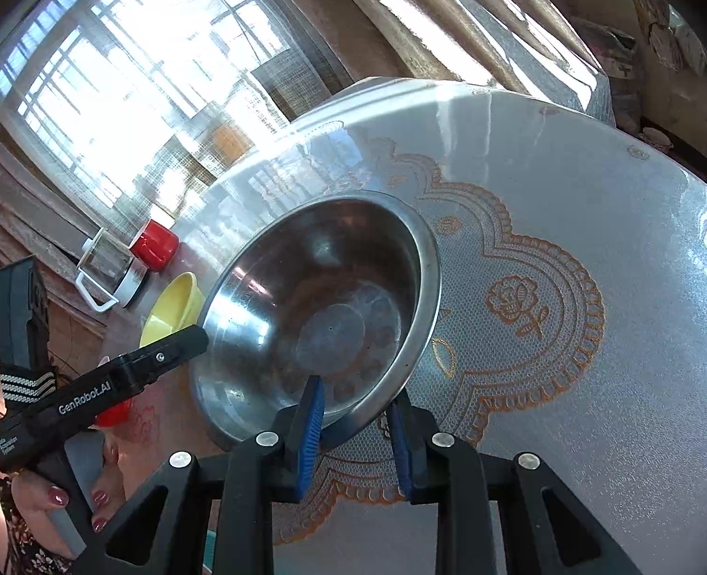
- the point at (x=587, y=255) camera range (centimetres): 13.6
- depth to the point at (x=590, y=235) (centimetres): 14.1
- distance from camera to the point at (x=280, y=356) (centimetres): 19.8
